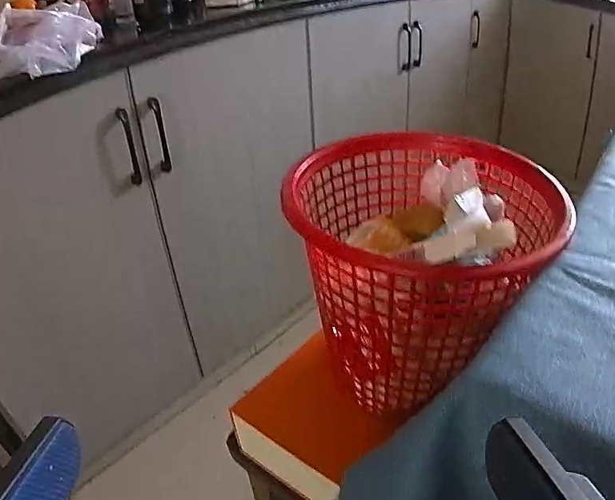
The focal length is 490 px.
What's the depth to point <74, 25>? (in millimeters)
548 mm
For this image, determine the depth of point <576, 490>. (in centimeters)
7.2 cm
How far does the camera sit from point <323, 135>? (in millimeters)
1045 mm
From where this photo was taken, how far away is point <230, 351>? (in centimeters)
108.1 cm
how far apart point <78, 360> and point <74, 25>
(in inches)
21.3 in
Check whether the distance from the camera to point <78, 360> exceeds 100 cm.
no
